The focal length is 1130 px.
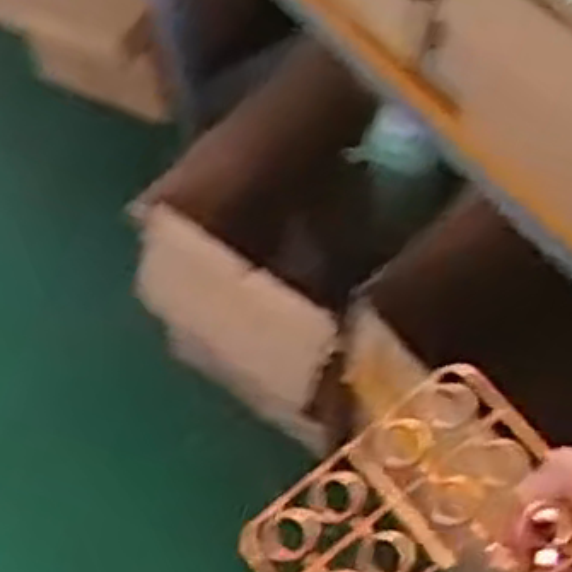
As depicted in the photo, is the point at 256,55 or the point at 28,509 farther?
the point at 28,509

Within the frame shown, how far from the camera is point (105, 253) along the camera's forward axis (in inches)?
79.87

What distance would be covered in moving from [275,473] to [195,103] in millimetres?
706

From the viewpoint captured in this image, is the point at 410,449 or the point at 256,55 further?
the point at 256,55

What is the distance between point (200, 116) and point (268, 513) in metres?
1.18

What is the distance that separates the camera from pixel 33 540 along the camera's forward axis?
1.91 m

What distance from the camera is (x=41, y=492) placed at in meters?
1.94

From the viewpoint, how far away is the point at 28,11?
1.66 m

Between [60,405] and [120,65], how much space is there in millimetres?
620

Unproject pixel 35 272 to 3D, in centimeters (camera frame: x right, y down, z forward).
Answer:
(-44.2, -2.5, 201.2)

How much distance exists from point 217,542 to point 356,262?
62.3 centimetres

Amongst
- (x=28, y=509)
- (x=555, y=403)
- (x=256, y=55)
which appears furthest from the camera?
(x=28, y=509)

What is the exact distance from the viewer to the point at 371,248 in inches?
63.90

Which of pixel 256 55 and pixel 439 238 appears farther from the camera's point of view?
pixel 256 55

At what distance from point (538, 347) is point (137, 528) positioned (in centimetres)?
104.7

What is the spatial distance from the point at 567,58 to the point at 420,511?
40.0cm

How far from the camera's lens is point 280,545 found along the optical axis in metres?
0.64

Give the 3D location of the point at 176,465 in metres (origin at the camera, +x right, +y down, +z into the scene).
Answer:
(-0.192, 0.315, 2.007)

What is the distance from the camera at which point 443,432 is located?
2.126 ft

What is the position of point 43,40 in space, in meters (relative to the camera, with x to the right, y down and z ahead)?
(-0.365, -0.371, 1.708)

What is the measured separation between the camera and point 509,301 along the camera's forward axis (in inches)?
43.02

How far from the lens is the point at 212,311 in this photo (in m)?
1.35

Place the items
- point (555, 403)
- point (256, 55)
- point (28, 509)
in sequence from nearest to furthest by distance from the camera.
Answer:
point (555, 403) < point (256, 55) < point (28, 509)
